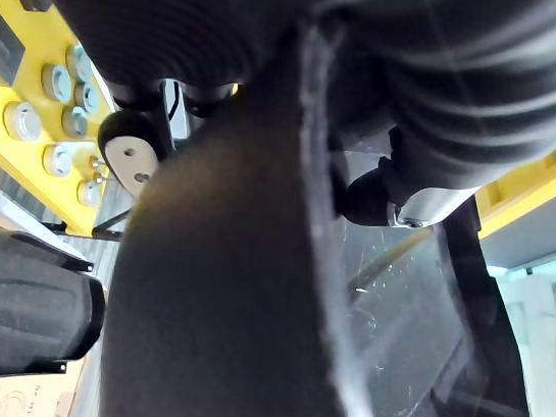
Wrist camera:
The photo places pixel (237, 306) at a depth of 6 cm.
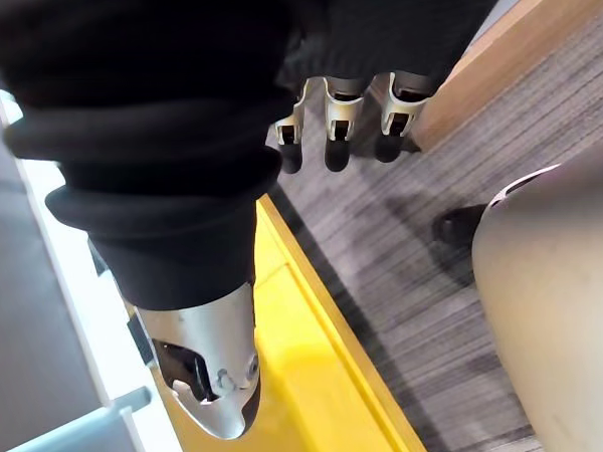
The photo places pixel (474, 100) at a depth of 54 cm.
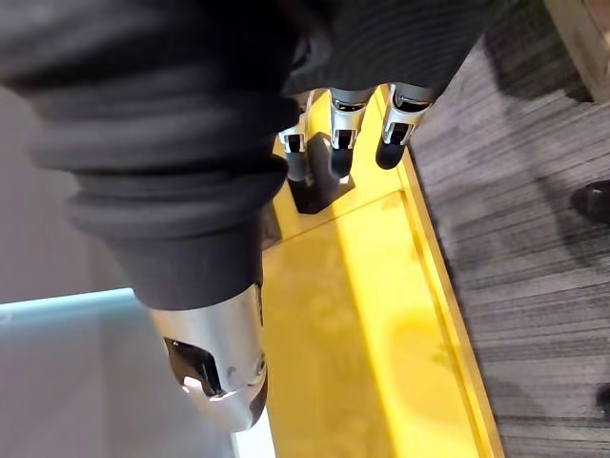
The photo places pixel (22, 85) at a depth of 4 cm.
